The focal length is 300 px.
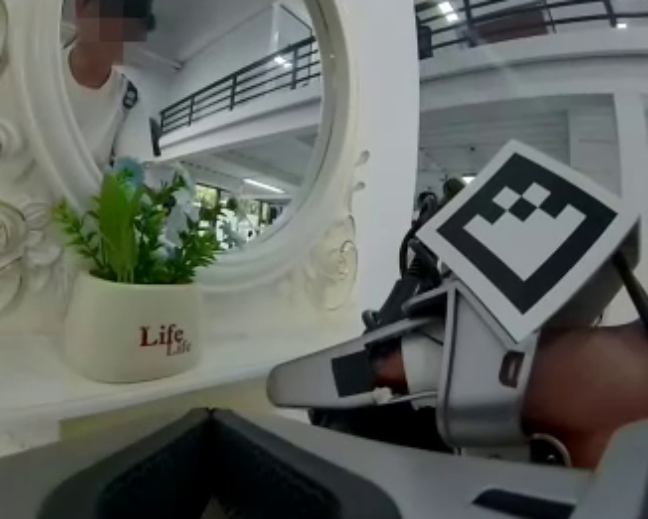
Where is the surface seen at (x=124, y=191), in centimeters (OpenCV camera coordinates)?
(-15.4, -5.6, 19.6)

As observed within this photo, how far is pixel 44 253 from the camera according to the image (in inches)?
7.61

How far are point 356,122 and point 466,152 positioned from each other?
414.1 cm

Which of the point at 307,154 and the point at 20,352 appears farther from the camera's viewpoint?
the point at 307,154

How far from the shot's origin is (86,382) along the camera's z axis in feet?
0.526

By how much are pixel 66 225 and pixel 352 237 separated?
491mm

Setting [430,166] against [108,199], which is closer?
[108,199]

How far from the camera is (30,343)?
0.174m

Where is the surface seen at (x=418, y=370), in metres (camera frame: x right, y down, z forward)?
(0.041, 0.046, 0.128)

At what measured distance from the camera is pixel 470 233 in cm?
13.0

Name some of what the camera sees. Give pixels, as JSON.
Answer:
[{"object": "oval mirror", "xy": [179, 50]}]

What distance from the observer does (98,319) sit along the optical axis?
169 mm

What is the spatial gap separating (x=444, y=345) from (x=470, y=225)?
0.165ft

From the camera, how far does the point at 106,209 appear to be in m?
0.188

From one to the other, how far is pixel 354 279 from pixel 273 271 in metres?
0.229

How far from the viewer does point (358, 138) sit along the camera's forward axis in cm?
57.0

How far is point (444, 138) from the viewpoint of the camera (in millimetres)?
3726

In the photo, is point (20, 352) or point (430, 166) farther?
point (430, 166)
